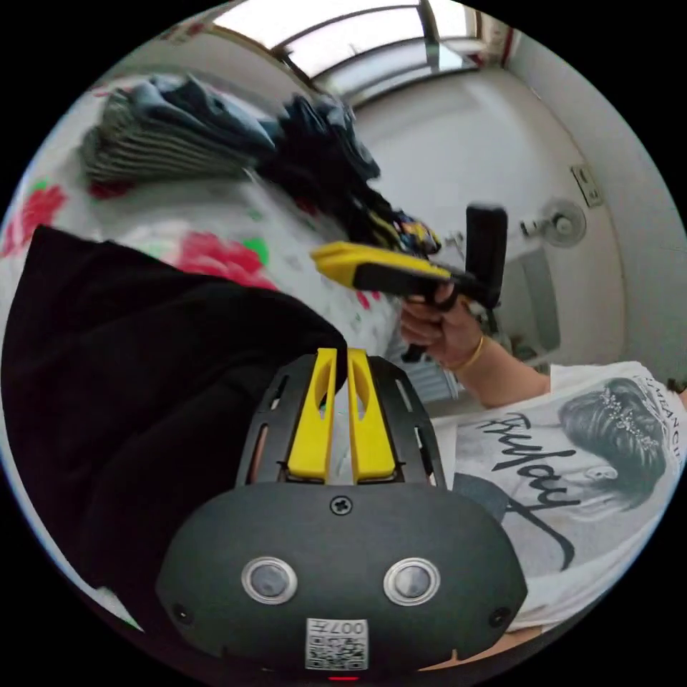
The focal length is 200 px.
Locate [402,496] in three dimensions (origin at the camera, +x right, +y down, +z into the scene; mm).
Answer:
(16, 42, 47)

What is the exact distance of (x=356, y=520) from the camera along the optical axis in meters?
0.042

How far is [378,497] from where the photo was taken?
4.7cm

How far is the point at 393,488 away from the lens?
0.162ft

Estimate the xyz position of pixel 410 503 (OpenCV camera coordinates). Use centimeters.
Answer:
(1.8, 4.3, 4.5)

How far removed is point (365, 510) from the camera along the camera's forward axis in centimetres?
4.4

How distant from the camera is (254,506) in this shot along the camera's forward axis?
43 millimetres

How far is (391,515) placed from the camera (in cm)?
4.3

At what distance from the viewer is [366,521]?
0.042 m

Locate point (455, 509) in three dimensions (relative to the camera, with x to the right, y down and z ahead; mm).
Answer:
(32, 46, 42)

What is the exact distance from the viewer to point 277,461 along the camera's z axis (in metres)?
0.061

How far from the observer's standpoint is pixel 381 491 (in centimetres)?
4.9
